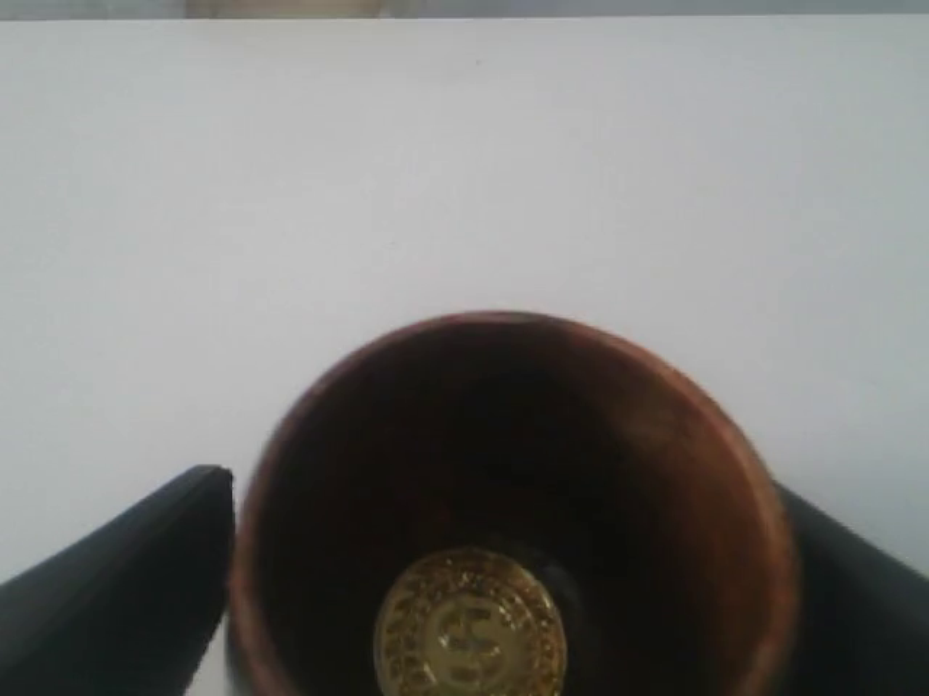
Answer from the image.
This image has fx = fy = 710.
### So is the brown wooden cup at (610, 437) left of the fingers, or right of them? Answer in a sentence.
Measured against the claw, the brown wooden cup at (610, 437) lies right.

